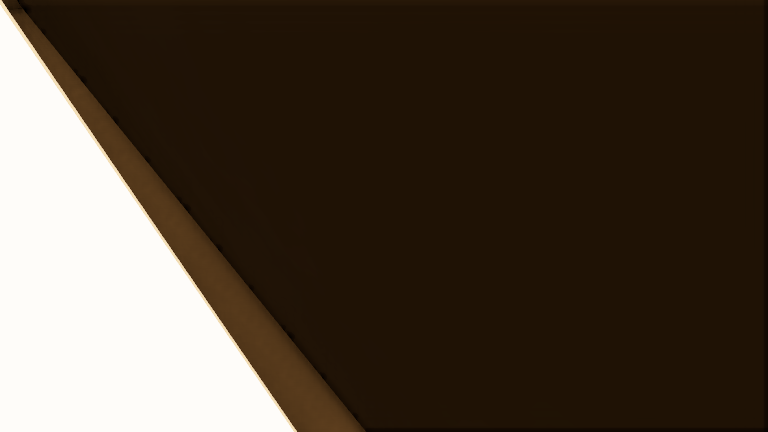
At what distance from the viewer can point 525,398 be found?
0.10 m

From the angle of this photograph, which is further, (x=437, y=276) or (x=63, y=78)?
(x=63, y=78)

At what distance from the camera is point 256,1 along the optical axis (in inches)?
3.89

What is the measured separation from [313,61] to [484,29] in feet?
0.17

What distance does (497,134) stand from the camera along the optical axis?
6.3cm

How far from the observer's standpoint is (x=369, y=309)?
0.16 metres

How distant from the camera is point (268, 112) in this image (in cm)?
13.2

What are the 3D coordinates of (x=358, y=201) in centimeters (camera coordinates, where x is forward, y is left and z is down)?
(11.5, 0.8, -0.4)

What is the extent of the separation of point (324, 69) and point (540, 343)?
82 mm

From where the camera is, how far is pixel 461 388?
130mm

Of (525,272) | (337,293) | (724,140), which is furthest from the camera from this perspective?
(337,293)

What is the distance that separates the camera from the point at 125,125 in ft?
1.98

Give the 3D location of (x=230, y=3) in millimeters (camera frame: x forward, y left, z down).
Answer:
(111, 46, -63)

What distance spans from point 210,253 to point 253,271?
0.18m

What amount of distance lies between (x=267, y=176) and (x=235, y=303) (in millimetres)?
335

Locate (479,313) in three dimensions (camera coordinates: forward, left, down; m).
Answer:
(0.096, -0.025, 0.025)

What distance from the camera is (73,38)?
0.51 meters

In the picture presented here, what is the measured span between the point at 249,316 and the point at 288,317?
119 mm

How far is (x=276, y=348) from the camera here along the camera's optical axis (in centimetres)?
41.4

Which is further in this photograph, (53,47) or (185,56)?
(53,47)

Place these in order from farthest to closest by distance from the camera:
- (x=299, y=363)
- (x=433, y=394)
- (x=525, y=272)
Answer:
(x=299, y=363) > (x=433, y=394) > (x=525, y=272)

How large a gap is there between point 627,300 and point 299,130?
99mm

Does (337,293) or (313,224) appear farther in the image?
(337,293)
